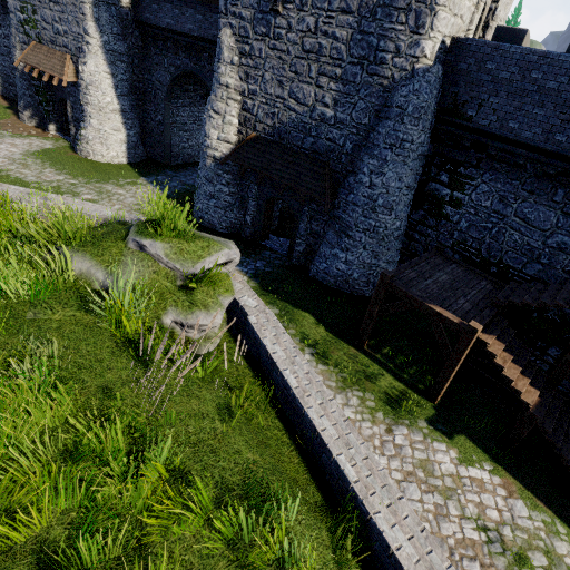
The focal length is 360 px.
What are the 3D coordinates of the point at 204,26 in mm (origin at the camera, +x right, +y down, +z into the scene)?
(-4343, -14169, 19486)

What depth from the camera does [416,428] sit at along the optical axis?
1027 centimetres

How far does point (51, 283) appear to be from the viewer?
6135mm

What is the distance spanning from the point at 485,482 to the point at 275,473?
7.80 metres

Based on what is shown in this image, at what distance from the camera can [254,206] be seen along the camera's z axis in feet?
59.9

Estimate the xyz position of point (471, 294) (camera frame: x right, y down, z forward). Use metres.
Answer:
(6.14, 0.30, 11.26)

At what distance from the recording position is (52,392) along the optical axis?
13.8 ft

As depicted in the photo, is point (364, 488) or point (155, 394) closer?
point (364, 488)

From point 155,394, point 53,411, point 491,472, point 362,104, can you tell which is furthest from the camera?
point 362,104

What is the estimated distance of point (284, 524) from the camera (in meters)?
3.59

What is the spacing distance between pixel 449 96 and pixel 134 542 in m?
15.0

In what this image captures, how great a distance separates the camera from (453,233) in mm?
14377

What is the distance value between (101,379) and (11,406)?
983mm

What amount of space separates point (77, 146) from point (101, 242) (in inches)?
898

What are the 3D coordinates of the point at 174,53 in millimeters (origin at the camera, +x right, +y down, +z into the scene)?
(-6676, -14122, 21936)

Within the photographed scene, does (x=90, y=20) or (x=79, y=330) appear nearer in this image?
(x=79, y=330)

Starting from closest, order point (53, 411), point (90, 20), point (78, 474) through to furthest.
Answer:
1. point (78, 474)
2. point (53, 411)
3. point (90, 20)

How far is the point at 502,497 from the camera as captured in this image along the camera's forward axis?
8.89 m

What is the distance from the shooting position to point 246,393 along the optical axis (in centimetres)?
568

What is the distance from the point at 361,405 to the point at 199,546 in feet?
26.9

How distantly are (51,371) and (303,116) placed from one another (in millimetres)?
13654

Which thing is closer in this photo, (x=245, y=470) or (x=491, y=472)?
(x=245, y=470)

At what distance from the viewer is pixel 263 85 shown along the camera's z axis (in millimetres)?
15474
